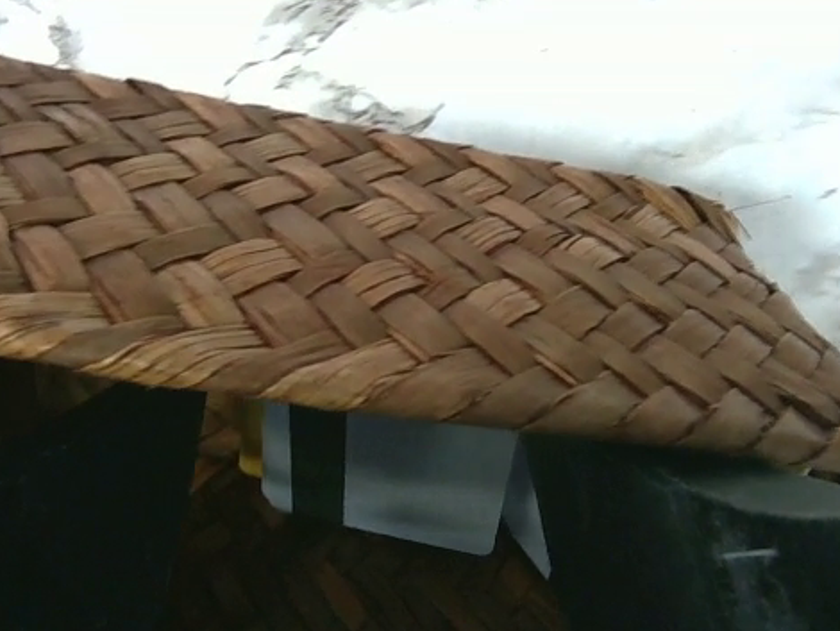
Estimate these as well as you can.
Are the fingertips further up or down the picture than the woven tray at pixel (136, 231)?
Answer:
down
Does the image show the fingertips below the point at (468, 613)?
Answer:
no
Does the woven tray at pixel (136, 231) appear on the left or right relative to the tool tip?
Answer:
left
